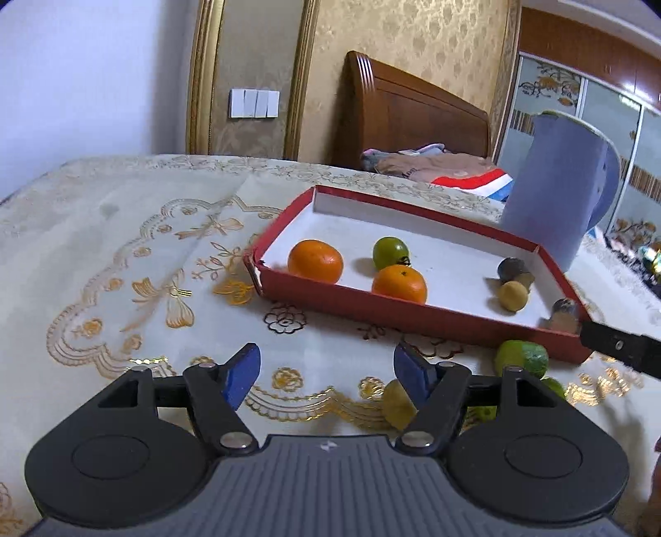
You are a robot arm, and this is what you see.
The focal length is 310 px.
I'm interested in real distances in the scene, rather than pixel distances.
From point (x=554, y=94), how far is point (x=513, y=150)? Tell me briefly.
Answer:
My estimate is 90.1 centimeters.
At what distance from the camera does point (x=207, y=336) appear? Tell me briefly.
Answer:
Approximately 19.5 centimeters.
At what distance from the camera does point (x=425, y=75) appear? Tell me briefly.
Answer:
Estimated at 140.3 centimeters.
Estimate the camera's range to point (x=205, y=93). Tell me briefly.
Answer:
About 69.1 centimeters from the camera.
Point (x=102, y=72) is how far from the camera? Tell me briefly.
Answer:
The camera is 51.6 centimeters from point (x=102, y=72).
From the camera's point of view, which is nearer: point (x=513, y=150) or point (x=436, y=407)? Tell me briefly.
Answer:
That's point (x=436, y=407).
